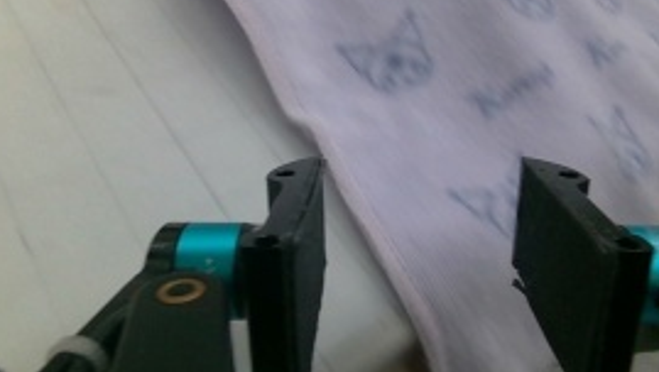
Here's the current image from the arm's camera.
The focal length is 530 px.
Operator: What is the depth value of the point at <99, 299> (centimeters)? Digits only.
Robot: 11
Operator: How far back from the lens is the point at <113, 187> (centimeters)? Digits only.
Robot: 13
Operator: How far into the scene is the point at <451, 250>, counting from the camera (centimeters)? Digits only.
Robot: 12
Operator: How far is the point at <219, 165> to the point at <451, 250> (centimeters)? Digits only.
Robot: 6
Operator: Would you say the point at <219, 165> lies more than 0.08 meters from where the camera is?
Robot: yes
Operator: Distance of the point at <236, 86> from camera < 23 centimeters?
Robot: yes
